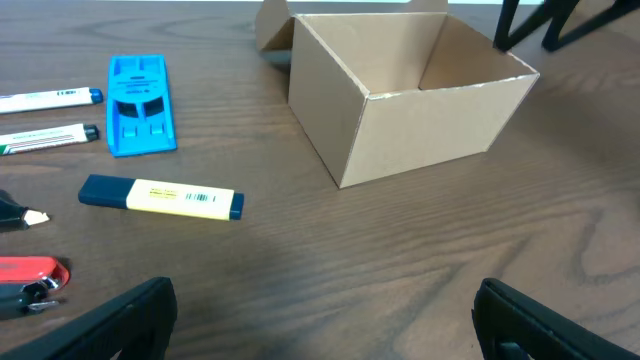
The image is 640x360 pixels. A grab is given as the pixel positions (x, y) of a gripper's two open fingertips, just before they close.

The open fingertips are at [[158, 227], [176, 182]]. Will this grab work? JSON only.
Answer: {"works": true}

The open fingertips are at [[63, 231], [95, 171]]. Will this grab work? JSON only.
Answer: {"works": false, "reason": "off_balance"}

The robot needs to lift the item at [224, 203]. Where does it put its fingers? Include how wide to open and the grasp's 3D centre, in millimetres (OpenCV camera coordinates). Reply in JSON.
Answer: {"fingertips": [[135, 227], [197, 183]], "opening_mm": 58, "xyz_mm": [-119, 18, 251]}

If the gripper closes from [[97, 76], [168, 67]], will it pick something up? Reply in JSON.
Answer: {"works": false, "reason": "off_balance"}

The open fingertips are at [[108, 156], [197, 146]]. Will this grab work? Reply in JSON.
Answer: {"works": false, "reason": "off_balance"}

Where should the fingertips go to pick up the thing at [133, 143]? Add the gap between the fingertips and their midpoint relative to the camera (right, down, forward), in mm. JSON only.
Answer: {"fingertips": [[100, 107], [181, 100]], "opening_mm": 73, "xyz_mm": [-179, -77, 321]}

